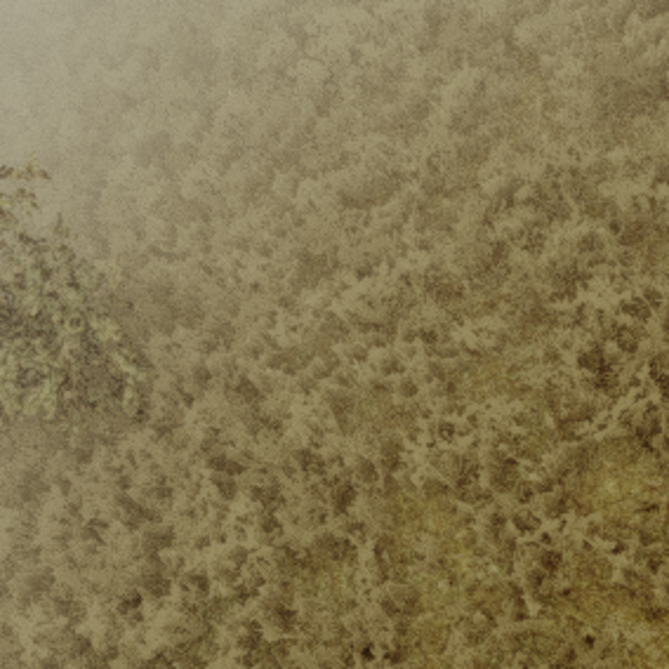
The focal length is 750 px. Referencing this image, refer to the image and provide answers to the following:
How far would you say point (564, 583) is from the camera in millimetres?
5199

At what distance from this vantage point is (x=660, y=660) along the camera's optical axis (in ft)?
15.8

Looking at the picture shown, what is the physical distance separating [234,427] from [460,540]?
7.60ft

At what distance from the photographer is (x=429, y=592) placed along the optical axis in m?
5.70

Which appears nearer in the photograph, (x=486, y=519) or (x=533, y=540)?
(x=533, y=540)

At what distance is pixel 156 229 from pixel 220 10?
404 cm

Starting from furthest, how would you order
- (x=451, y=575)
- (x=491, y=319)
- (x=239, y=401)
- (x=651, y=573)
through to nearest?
(x=239, y=401) → (x=491, y=319) → (x=451, y=575) → (x=651, y=573)

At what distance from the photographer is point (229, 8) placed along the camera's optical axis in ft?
36.2

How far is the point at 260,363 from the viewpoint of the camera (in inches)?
289

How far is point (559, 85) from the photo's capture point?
24.0 feet

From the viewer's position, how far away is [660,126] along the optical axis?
6.29 meters

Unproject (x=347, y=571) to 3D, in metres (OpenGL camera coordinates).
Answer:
(0.09, -1.88, -5.74)

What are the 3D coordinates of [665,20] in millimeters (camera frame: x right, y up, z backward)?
(2781, 2609, -7084)

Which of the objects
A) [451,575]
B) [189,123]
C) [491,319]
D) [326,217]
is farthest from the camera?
[189,123]

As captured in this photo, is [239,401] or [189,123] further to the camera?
[189,123]

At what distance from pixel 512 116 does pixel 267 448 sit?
386 cm

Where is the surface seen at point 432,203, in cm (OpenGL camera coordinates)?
(92, 122, -774)

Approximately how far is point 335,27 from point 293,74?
0.78 metres

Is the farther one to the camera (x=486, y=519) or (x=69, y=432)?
(x=69, y=432)

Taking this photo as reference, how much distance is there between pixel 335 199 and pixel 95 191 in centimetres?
433

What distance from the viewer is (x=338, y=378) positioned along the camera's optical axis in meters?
6.99

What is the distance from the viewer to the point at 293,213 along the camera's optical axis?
8661mm

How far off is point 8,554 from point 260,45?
6853 mm
